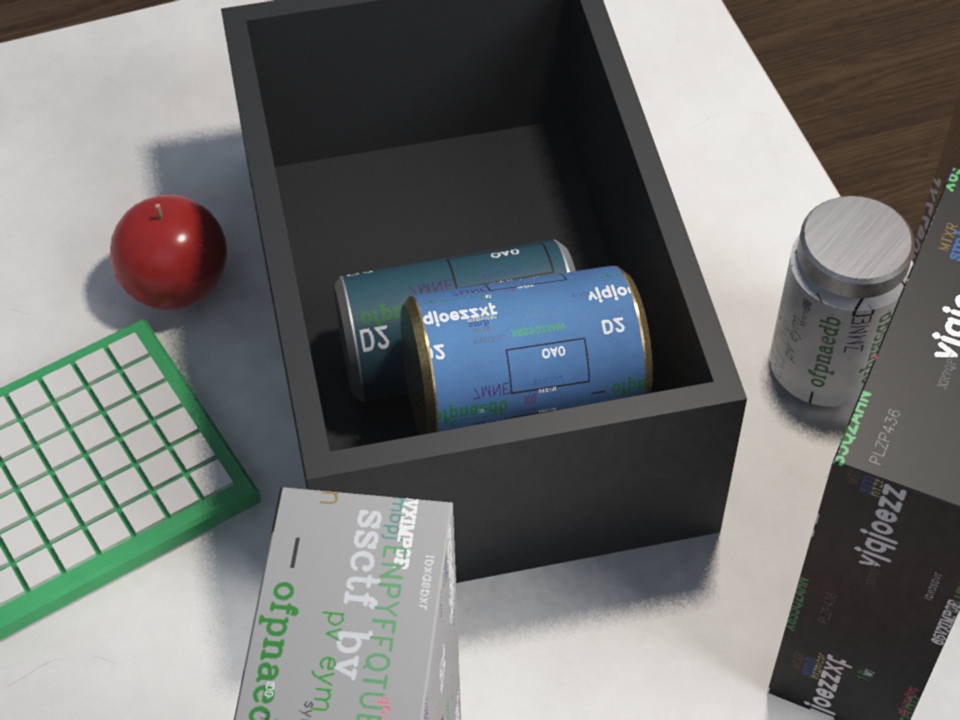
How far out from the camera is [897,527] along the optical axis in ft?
2.305

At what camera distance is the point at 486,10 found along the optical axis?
982 mm

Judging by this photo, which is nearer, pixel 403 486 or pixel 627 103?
pixel 403 486

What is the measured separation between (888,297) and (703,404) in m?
0.131

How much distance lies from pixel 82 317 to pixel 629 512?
32.8 centimetres

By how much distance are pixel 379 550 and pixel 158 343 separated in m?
0.400

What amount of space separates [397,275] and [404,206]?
0.119 meters

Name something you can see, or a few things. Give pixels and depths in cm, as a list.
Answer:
- can [524, 347]: 83.9 cm

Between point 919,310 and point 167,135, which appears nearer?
point 919,310

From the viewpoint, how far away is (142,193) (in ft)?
3.413

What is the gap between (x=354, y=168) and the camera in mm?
1046

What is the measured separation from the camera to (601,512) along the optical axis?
865 mm

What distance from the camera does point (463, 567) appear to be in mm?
880

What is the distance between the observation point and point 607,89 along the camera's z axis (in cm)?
93.0

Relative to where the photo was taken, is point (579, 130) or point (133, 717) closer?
point (133, 717)

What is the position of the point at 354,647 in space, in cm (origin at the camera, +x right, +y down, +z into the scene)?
(-4.0, 9.1, 57.2)

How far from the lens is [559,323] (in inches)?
33.23

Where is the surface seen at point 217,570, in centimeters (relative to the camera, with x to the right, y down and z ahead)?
(-13.1, 10.5, 89.7)
